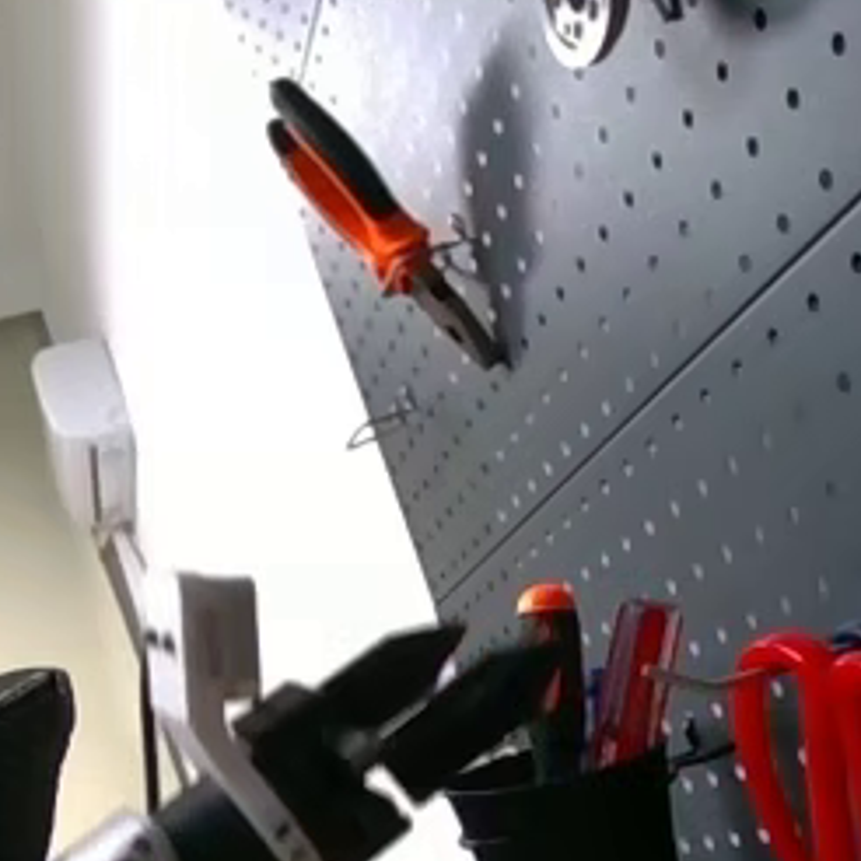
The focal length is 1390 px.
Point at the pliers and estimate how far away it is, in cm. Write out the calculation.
Position in the image: (320, 155)
Edges: (269, 95), (492, 365)
Size in the image = √((492 - 269)² + (365 - 95)²) = 350 px
Physical size ≈ 15.5 cm
Depth = focal length × physical size / size in the image = 1390 × 15.5 / 350 = 61.6 cm
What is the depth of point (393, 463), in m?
0.789
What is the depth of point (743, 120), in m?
0.377
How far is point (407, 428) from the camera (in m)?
0.747
